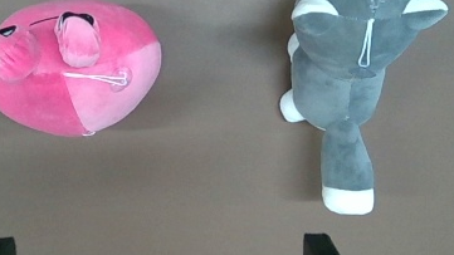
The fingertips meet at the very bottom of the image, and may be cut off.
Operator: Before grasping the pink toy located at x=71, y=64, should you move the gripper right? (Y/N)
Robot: N.
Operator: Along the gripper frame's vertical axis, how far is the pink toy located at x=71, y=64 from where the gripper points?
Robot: Up by 0.032 m.
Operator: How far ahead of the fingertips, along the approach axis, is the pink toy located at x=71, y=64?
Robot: 0.265 m.
